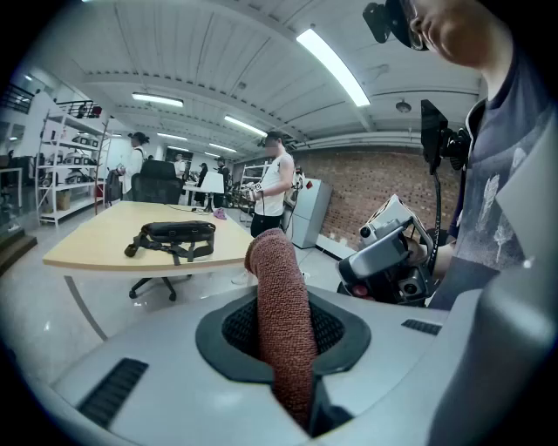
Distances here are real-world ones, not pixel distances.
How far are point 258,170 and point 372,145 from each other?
3.75 meters

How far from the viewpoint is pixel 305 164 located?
3653 mm

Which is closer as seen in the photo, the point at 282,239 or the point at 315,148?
the point at 282,239

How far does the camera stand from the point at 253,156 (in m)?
5.23

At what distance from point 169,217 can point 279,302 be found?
1057 millimetres

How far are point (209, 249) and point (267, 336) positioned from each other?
22.25 inches

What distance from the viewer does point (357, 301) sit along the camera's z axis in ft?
0.21

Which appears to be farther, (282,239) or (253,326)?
(282,239)

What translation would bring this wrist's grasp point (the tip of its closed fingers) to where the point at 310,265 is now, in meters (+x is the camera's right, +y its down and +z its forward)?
(0.575, 0.751, 2.182)

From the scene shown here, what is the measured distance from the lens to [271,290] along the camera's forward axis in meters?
0.08

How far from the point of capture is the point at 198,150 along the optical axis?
16.033ft

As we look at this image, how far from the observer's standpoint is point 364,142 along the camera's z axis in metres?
2.12

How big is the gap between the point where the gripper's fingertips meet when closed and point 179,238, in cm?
60.7

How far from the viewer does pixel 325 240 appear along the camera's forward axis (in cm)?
306.9

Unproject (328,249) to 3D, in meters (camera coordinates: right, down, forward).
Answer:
(1.182, 0.680, 2.999)

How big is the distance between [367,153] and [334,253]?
2.34m

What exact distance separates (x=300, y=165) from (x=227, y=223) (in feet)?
11.30

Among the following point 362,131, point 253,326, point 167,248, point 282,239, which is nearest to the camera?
point 253,326

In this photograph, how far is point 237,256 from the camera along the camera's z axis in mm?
571

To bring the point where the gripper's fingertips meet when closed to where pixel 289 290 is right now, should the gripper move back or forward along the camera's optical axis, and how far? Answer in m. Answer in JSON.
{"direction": "back", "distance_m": 0.032}

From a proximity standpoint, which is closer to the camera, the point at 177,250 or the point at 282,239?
the point at 282,239

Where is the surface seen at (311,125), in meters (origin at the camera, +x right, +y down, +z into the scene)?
(0.799, -2.339, 2.731)

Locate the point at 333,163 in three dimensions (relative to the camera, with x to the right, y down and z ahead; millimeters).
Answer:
(1356, -1438, 2976)

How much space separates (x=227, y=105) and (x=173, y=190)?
238.1cm

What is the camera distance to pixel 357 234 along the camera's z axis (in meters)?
2.50

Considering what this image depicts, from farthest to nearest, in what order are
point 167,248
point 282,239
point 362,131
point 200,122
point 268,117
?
point 200,122
point 268,117
point 362,131
point 167,248
point 282,239

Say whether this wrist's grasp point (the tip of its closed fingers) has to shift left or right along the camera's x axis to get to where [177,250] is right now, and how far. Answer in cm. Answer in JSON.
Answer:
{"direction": "left", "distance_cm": 41.6}
